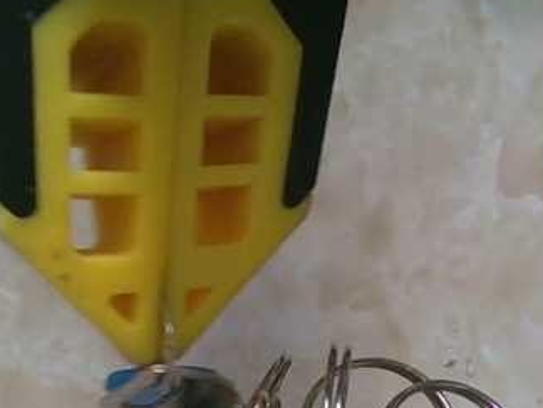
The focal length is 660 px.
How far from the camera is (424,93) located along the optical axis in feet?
1.263

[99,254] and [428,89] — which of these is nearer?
[99,254]

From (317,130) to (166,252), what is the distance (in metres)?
0.031

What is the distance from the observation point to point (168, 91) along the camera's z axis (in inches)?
3.70

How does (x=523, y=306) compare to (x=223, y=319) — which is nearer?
(x=523, y=306)

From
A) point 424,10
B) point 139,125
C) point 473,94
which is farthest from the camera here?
point 424,10

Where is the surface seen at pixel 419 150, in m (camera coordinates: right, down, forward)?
(0.080, -0.028, 0.367)

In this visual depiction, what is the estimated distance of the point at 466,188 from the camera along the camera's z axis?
1.110ft

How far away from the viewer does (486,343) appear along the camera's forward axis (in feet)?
0.961

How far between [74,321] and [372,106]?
0.249 meters

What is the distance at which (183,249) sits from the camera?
10.3 centimetres

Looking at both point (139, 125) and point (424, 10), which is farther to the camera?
point (424, 10)

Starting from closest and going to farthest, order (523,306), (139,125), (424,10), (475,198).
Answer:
(139,125)
(523,306)
(475,198)
(424,10)

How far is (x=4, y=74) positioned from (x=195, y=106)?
0.085ft

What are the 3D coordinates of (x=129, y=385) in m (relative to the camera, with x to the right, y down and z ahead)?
(-0.024, 0.031, 0.110)

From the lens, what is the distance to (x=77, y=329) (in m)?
0.450

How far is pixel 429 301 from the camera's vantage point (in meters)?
0.318

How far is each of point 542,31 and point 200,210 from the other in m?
0.308

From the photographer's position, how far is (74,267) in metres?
0.096

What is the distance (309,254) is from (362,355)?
7.2 centimetres

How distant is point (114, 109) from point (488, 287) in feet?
0.826

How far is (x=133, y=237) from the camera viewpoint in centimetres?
10.0

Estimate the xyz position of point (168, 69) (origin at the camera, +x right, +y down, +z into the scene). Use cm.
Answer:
(-1.4, -1.8, 9.3)
